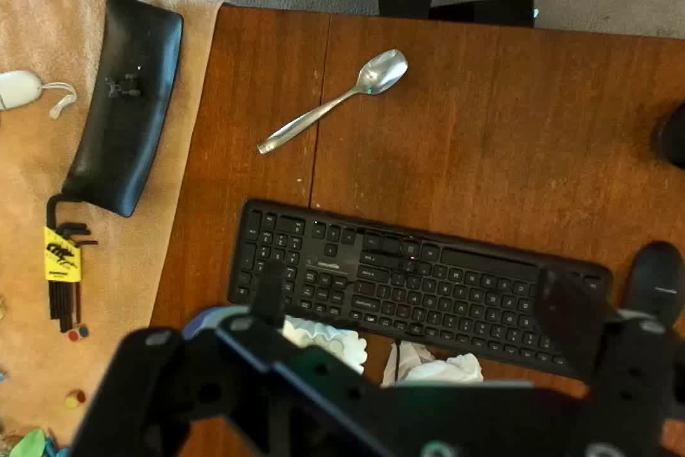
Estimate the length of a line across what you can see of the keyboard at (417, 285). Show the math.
Real span ≈ 13.6 cm
Edge pixels: (406, 340), (429, 233)
Apparent span = sqrt((429 - 406)^2 + (340 - 233)^2) = 109 px
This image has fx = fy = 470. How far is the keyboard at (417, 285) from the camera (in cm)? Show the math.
Distance = focal length * real span / apparent span = 470 * 13.6 / 109 = 58.6 cm
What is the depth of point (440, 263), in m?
0.562
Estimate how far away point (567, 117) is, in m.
0.532
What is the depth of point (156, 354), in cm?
10.2
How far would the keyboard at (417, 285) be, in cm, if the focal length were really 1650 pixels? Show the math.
Distance = focal length * real span / apparent span = 1650 * 13.6 / 109 = 205.9 cm
